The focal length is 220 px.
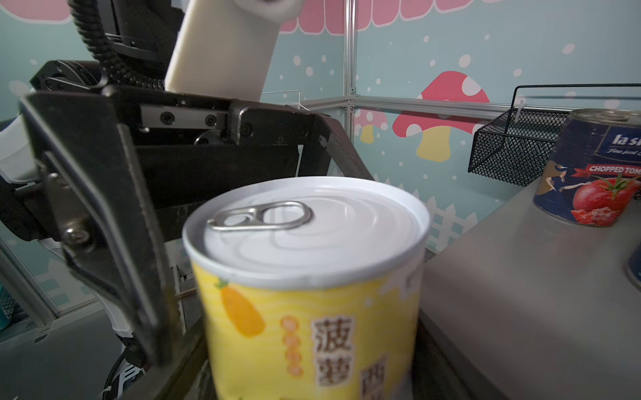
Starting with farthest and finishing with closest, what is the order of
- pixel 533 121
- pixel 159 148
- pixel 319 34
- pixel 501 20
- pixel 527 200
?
pixel 319 34 → pixel 501 20 → pixel 533 121 → pixel 527 200 → pixel 159 148

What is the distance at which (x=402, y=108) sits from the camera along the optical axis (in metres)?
0.699

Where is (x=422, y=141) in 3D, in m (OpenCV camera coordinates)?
(0.339, -0.148, 0.707)

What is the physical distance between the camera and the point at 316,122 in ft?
0.485

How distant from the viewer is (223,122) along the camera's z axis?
0.125 metres

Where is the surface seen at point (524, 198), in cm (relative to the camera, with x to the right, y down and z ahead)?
(29.1, 0.9, 31.0)

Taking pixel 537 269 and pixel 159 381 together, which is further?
pixel 537 269

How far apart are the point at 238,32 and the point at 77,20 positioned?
0.075m

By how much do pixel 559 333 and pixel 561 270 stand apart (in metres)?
0.075

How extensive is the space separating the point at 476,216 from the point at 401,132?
12.91 inches

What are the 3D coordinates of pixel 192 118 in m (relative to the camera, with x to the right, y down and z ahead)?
(-0.062, -0.035, 0.114)

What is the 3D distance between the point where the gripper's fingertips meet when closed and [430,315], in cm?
12.6

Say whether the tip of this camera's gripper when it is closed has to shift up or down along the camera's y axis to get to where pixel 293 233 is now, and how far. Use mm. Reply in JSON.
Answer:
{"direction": "up", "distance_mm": 40}

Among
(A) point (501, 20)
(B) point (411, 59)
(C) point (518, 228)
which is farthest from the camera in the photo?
(B) point (411, 59)

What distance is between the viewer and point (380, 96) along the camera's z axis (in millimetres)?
785

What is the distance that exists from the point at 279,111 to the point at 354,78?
0.833 m

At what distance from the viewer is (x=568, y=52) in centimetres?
42.3

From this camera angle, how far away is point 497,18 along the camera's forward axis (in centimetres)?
49.3

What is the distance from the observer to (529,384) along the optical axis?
133 mm

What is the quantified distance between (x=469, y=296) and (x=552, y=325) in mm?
50

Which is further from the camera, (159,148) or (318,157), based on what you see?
(318,157)

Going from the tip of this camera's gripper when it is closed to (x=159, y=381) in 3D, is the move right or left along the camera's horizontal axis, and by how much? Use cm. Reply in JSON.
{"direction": "left", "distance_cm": 3.9}

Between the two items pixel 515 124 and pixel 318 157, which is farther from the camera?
pixel 515 124

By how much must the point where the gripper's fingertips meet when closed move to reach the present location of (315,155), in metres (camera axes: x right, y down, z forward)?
(0.001, -0.073, 0.058)

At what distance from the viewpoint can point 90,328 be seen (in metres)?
0.561

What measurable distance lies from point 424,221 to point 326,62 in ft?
2.832

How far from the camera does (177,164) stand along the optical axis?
4.37 inches
